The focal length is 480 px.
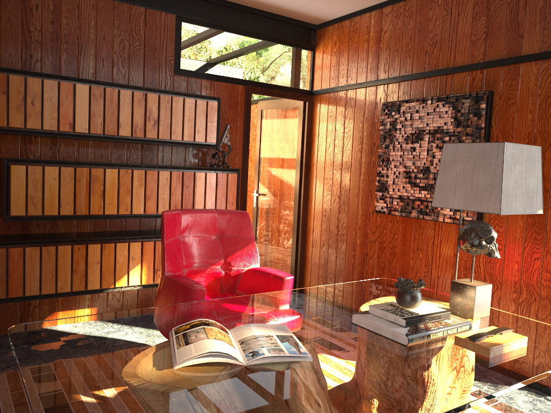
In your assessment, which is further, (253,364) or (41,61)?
(41,61)

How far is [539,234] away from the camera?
9.19 feet

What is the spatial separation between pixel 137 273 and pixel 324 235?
5.79 feet

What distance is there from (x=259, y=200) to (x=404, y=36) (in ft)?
7.23

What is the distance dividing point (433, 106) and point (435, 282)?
1.24 meters

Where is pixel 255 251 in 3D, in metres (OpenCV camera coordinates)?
(-0.12, 0.27, 2.84)

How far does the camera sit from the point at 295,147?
4667mm

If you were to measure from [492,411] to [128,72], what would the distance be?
10.6 feet

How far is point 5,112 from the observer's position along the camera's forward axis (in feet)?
9.41

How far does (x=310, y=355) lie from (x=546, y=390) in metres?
2.03

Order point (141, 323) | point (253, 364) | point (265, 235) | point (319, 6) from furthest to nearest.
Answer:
point (265, 235), point (319, 6), point (141, 323), point (253, 364)

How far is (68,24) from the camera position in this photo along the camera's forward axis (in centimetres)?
330

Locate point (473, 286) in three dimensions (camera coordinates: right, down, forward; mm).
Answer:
(825, 336, 1992)

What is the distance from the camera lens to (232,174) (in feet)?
12.4

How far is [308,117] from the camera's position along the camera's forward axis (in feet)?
14.8

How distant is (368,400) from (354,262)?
9.46ft

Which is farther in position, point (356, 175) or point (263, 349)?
point (356, 175)

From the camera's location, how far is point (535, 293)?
282 cm

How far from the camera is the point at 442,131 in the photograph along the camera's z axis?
329 cm

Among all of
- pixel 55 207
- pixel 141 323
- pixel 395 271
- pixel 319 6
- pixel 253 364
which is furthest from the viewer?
pixel 319 6

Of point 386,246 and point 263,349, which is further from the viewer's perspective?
point 386,246

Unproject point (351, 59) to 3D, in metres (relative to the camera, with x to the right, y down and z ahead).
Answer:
(0.65, -1.26, 4.10)

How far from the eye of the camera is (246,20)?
4.07 m
